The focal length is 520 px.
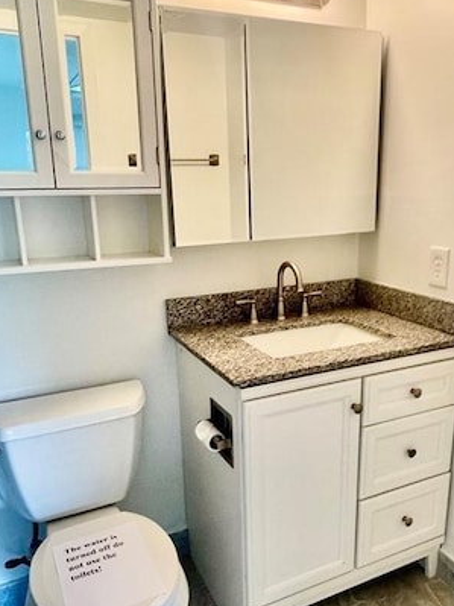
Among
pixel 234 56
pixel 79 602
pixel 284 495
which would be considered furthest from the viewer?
pixel 234 56

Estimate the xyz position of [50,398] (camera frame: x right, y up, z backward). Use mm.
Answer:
(-527, -298, -1592)

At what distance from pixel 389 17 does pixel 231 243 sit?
3.05ft

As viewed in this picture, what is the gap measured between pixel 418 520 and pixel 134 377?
1076 mm

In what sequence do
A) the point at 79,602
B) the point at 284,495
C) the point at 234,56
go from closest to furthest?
the point at 79,602, the point at 284,495, the point at 234,56

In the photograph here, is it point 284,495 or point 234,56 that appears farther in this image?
point 234,56

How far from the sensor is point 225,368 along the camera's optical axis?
141 centimetres

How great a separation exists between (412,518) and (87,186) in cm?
145

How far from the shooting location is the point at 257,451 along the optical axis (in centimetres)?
137

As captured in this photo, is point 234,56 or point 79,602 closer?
point 79,602

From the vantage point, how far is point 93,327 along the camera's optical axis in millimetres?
1698

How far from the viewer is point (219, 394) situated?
1478 millimetres

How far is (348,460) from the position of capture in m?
1.50

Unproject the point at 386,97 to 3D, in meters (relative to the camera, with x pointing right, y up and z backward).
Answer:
(0.56, 0.71, -1.83)

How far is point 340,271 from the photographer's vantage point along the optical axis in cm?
204

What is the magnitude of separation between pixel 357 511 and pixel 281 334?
625mm

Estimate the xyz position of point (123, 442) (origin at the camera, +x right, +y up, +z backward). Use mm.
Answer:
(-306, -428, -1562)

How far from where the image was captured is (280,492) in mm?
1420

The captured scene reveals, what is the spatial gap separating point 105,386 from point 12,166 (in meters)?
0.70

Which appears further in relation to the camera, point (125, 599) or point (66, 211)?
point (66, 211)

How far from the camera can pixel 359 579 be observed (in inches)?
63.3

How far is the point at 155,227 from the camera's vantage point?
1655 millimetres

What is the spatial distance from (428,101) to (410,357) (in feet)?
2.69
